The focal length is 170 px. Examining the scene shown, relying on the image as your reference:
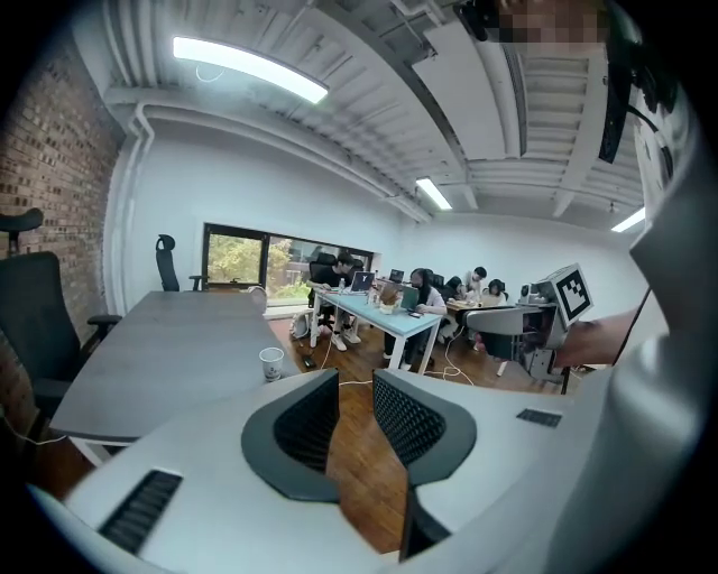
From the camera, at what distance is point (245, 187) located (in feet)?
5.969

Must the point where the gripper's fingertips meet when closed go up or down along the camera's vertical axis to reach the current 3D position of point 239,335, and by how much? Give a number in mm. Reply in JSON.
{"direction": "down", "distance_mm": 175}

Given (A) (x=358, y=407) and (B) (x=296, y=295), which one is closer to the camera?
(A) (x=358, y=407)

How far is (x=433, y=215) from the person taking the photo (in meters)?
3.990

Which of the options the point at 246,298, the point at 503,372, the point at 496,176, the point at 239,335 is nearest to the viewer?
the point at 239,335

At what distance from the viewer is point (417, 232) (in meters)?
4.262

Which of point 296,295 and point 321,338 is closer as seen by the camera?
point 321,338

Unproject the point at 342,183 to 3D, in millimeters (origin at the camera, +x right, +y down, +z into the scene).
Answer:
(-269, -1909, 2882)

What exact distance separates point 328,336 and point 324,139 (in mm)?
2898

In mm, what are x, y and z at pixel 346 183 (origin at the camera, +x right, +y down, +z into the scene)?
(-210, -1941, 2933)

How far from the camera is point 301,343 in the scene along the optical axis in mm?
1995

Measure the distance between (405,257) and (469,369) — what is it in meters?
3.178

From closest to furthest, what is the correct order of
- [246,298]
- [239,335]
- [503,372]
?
1. [239,335]
2. [246,298]
3. [503,372]

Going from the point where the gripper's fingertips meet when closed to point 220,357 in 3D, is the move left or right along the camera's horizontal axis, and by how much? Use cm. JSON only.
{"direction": "left", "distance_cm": 50.7}

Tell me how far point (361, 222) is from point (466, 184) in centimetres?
207.6

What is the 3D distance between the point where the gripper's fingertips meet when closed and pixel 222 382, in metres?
0.559

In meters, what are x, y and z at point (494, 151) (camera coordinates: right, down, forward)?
(1.588, -1.555, 1.339)

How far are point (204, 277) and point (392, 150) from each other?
10.525ft

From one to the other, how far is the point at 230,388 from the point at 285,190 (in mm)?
2595

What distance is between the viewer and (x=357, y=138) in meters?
2.077

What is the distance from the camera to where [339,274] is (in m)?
2.189

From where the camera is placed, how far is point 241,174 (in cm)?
172.9

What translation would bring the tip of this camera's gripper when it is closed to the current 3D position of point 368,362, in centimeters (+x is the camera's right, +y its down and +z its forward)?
(12.5, 85.5, 178.1)

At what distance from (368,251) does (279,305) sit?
90.16 inches

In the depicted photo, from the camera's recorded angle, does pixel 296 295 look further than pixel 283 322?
Yes

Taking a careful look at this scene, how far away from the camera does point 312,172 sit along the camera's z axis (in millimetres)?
2410

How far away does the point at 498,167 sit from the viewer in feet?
6.404
